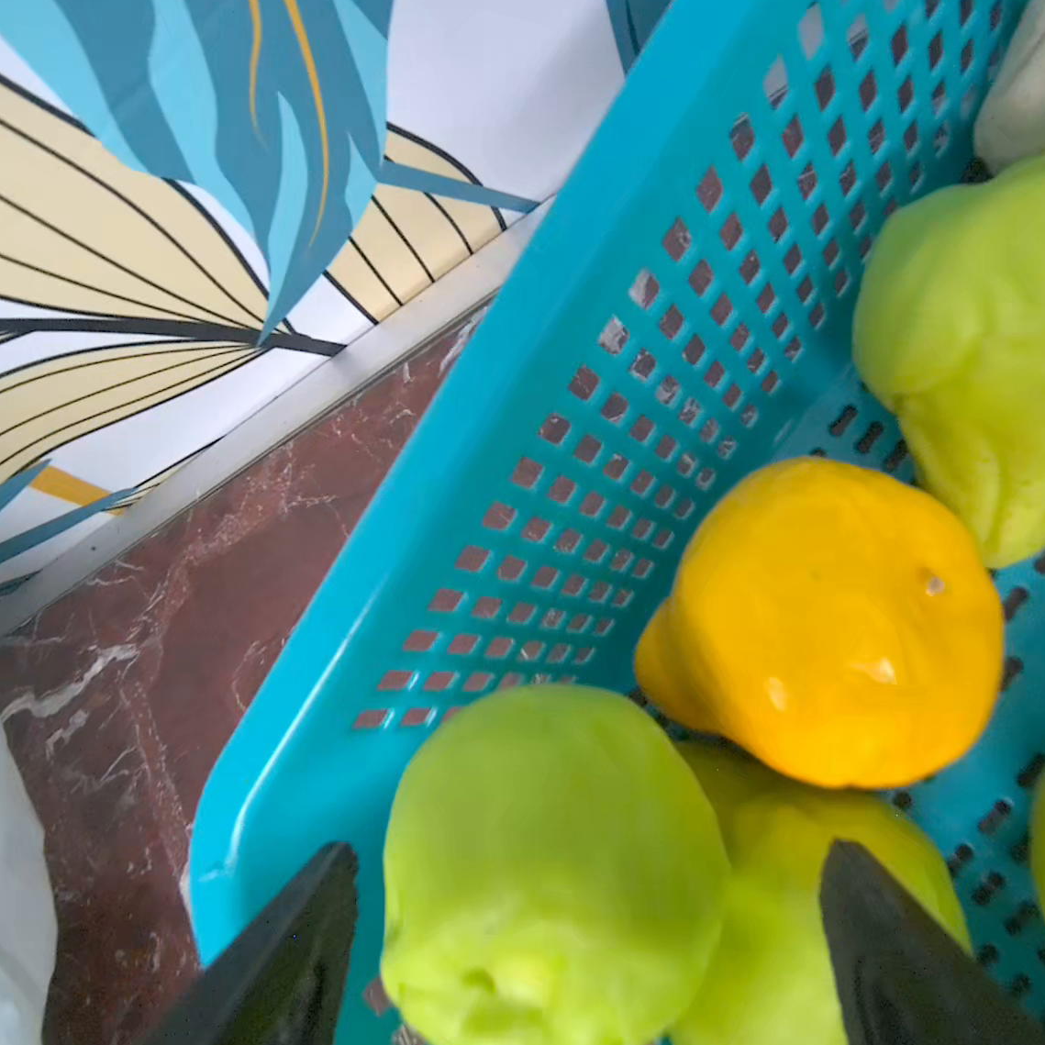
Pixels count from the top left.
Given the orange pear at <825, 628> and the green pear at <549, 884>, return the one closer to the camera. The green pear.
Measured side to side, is the orange pear at <825, 628> larger than 4 centimeters? Yes.
Roughly how far is the orange pear at <825, 628> from the green pear at <549, 884> in the actual scene? About 6.8 centimeters.
